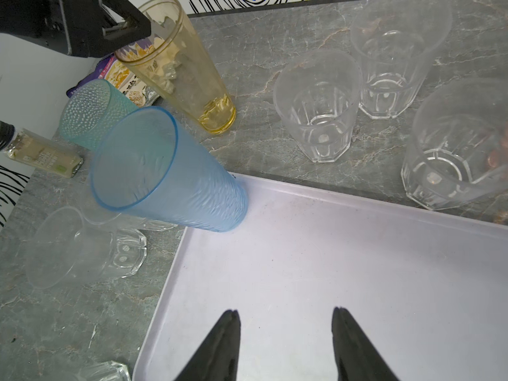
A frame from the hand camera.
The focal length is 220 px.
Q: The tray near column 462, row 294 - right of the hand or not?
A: yes
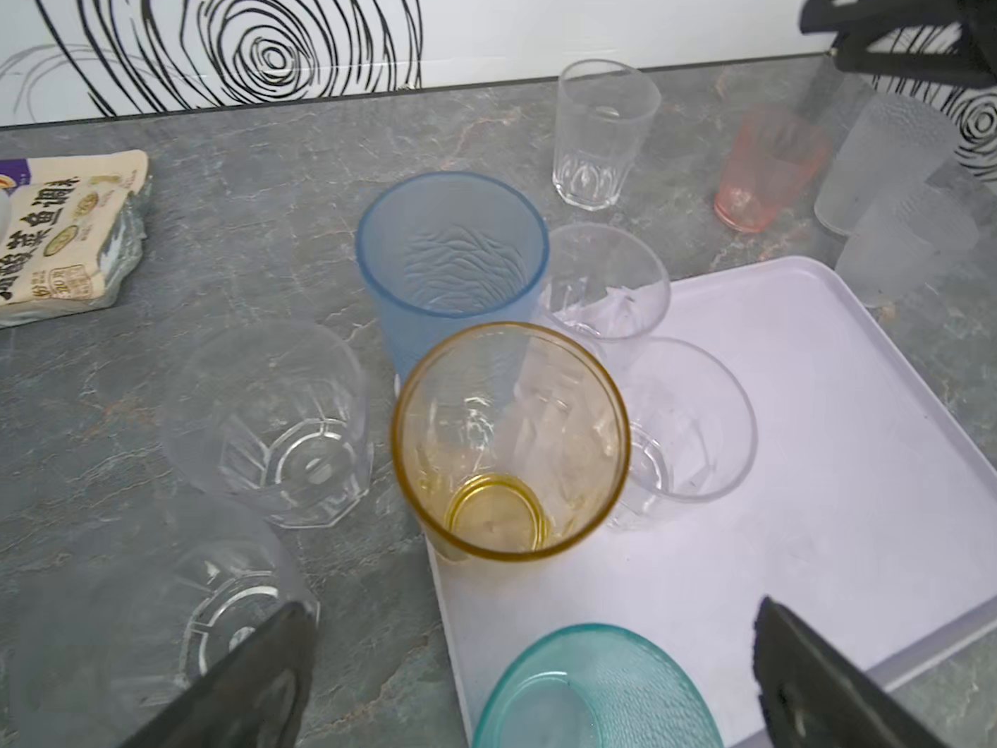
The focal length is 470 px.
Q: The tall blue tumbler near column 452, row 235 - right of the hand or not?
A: no
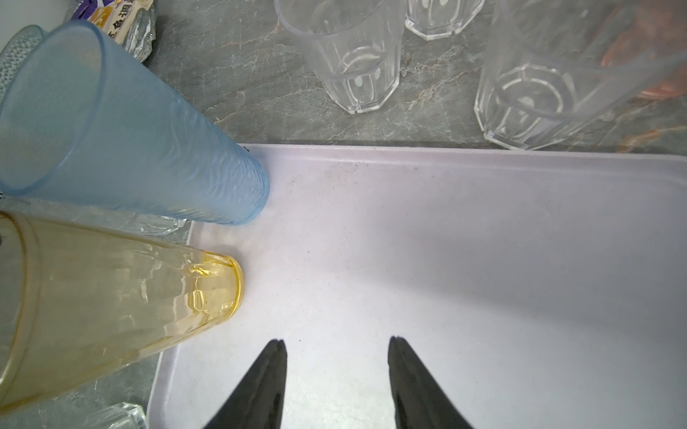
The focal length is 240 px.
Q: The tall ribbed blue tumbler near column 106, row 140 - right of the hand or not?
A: no
